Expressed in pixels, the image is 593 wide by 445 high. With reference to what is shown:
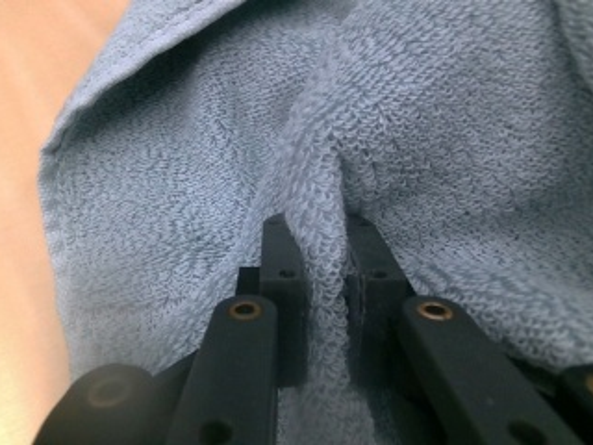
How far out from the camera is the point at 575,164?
11.1cm

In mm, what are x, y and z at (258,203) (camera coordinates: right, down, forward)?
(-11, -6, 119)

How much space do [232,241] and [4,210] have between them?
0.328 feet

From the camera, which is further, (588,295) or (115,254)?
(115,254)

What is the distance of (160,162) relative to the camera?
145mm

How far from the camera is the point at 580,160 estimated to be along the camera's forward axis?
0.111 m

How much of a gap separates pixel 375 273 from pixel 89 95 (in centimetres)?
10.8

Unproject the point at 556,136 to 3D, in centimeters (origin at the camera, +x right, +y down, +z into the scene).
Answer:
(7.1, -2.3, 11.2)

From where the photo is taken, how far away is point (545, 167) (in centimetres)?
11.2

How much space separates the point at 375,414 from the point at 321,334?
0.019m

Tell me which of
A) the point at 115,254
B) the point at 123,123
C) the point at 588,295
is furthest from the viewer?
the point at 123,123

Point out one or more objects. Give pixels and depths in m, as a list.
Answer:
- towel [323,214]: 0.093 m

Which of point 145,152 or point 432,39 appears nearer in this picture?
point 432,39

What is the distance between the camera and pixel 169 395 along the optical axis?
6.0 cm

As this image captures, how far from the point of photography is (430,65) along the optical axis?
10.2 centimetres

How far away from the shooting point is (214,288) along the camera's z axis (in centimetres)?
10.8

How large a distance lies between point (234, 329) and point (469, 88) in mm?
89

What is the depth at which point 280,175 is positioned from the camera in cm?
11.0
